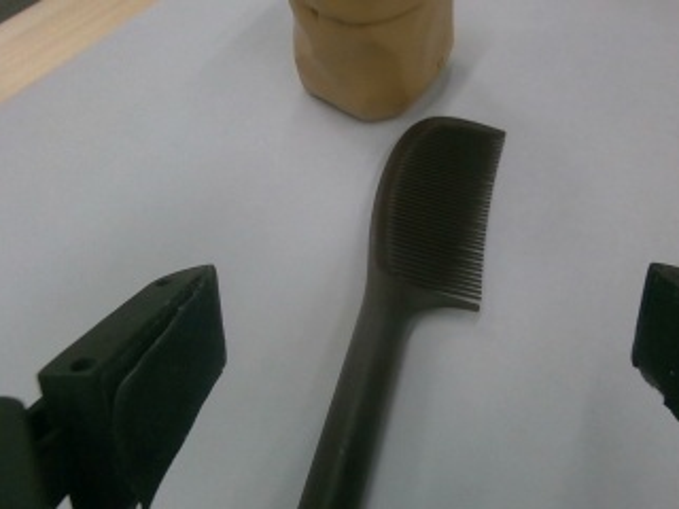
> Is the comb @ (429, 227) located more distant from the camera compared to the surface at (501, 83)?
no
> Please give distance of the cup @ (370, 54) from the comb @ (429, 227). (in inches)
It comes to 3.2 inches.
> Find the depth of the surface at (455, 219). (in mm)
I'd estimate 202 millimetres.
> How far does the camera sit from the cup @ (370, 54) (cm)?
About 20.1 centimetres.
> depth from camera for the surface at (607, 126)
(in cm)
23.1 centimetres.
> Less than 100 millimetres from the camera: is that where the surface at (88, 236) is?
no
